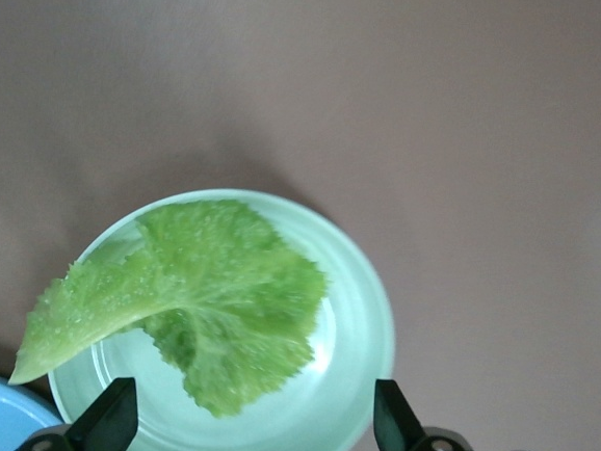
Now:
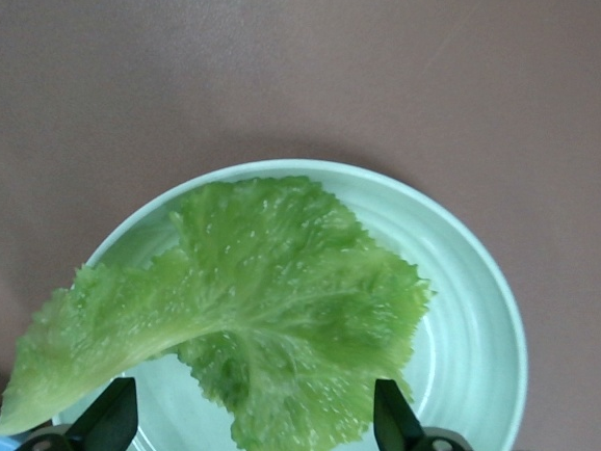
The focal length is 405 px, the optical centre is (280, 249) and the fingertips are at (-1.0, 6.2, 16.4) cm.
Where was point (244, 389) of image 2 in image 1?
[193, 353]
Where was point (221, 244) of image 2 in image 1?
[176, 247]
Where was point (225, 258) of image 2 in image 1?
[178, 256]
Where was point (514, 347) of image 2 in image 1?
[381, 320]
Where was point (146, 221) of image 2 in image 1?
[120, 231]
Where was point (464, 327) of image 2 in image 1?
[353, 307]
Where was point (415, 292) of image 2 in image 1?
[316, 281]
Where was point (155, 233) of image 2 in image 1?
[127, 239]
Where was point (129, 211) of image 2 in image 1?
[107, 224]
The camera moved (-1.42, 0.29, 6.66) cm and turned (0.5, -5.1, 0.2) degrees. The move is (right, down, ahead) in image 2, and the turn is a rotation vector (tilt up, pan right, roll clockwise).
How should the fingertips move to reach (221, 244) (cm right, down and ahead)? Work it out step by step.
Match in image 1: (176, 247)
Lens distortion: small
Without the rotation = (176, 247) rotated by (-0.5, 5.1, -0.2) degrees = (214, 251)
Shift in x = 214 - 221 = -7 px, too small to triangulate
Depth by eye ≈ 15.0 cm
Right of the camera = (x - centre x) × depth / focal length = (221 - 280) × 15.0 / 405 = -2.2 cm
Down from the camera = (y - centre y) × depth / focal length = (244 - 249) × 15.0 / 405 = -0.2 cm
Offset = (right, down, depth) - fingertips = (-2.2, -0.2, 15.0) - (-1.0, 6.2, 16.4) = (-1.2, -6.4, -1.4) cm
Between the fingers? no
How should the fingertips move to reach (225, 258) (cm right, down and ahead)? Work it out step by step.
Match in image 1: (178, 256)
Lens distortion: small
Without the rotation = (178, 256) rotated by (-0.5, 5.1, -0.2) degrees = (216, 260)
Shift in x = 216 - 225 = -9 px, too small to triangulate
Depth by eye ≈ 15.0 cm
Right of the camera = (x - centre x) × depth / focal length = (225 - 280) × 15.0 / 405 = -2.0 cm
Down from the camera = (y - centre y) × depth / focal length = (258 - 249) × 15.0 / 405 = 0.3 cm
Offset = (right, down, depth) - fingertips = (-2.0, 0.3, 15.0) - (-1.0, 6.2, 16.4) = (-1.0, -5.9, -1.4) cm
Between the fingers? no
